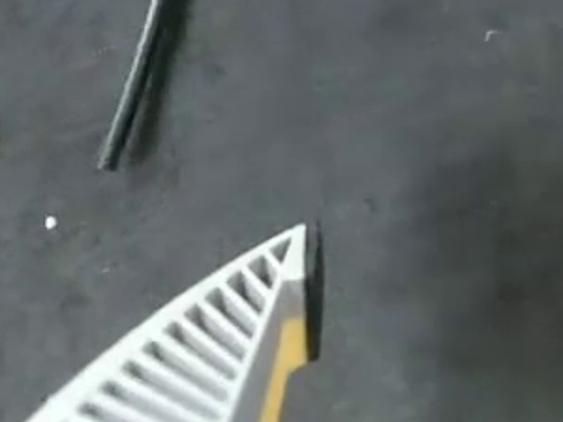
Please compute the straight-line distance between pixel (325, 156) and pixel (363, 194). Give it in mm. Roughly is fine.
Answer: ~10 mm.
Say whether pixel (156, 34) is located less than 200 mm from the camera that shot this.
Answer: Yes.
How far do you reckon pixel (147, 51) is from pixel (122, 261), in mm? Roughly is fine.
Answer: ~40 mm.
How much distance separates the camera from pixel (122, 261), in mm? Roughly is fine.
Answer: ~167 mm.
